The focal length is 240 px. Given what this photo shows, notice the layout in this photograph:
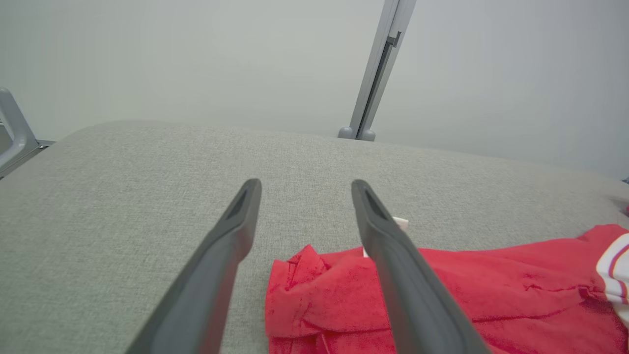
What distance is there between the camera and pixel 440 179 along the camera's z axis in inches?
13.07

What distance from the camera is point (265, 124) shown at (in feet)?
2.317

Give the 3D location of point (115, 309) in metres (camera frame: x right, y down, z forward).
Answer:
(-0.133, 0.095, 0.154)

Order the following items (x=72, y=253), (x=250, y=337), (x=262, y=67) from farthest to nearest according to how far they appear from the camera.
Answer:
1. (x=262, y=67)
2. (x=72, y=253)
3. (x=250, y=337)

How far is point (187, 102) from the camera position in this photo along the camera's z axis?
2.196 ft

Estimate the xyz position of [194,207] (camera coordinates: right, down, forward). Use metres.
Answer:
(-0.115, 0.038, 0.232)

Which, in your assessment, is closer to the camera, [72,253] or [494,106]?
[72,253]

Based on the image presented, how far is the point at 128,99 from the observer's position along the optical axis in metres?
0.661

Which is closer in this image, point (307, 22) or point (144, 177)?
point (144, 177)

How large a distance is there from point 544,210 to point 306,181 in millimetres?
318

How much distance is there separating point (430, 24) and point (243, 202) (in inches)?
25.98

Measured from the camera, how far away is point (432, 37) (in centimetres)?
57.3

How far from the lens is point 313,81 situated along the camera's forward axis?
63.7 centimetres

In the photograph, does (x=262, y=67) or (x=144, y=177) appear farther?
(x=262, y=67)

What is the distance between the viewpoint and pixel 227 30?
562 millimetres

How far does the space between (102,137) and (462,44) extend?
29.74 inches

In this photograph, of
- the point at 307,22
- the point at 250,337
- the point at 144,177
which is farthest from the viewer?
the point at 307,22

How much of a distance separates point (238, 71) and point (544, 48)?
78.0cm

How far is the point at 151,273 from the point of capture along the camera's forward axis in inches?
6.96

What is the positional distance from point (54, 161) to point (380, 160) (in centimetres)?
41.9

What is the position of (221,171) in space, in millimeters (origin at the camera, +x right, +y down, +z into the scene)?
(-108, 4, 281)

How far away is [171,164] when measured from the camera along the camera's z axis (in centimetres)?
28.2

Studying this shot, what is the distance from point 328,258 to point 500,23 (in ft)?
2.296
